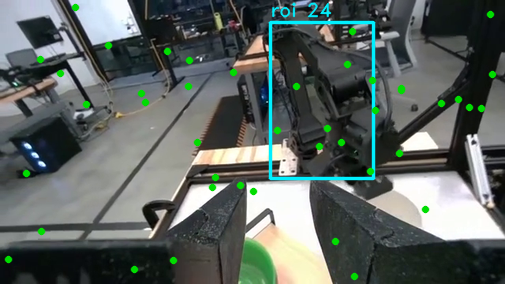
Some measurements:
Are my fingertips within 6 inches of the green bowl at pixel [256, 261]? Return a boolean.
false

